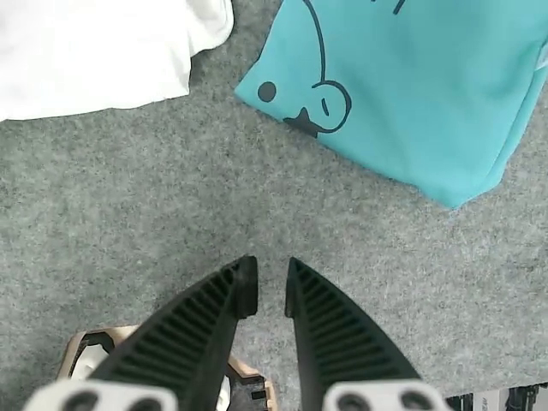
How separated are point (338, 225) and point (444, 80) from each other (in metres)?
0.103

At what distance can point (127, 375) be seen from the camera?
0.262 feet

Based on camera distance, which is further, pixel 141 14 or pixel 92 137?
pixel 92 137

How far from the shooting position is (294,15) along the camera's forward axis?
7.82 inches

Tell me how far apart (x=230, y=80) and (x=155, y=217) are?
3.68 inches

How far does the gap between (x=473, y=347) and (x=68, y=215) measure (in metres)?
0.290

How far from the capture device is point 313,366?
86 mm

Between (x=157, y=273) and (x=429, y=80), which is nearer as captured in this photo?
(x=429, y=80)

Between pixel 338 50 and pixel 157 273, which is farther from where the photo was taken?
pixel 157 273

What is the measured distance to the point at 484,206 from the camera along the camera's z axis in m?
0.256

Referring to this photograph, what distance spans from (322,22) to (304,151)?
0.071 metres

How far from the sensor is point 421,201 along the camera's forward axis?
250 mm

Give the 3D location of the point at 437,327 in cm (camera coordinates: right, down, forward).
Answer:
(11.1, 8.7, 27.7)

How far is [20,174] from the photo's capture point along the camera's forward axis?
8.77 inches

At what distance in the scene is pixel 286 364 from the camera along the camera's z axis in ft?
0.893

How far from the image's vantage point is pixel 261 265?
9.89 inches

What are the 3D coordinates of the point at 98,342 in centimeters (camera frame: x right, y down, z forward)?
(-12.0, 8.9, 25.3)

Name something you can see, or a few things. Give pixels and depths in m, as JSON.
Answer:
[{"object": "teal shirt", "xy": [412, 86], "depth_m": 0.209}]
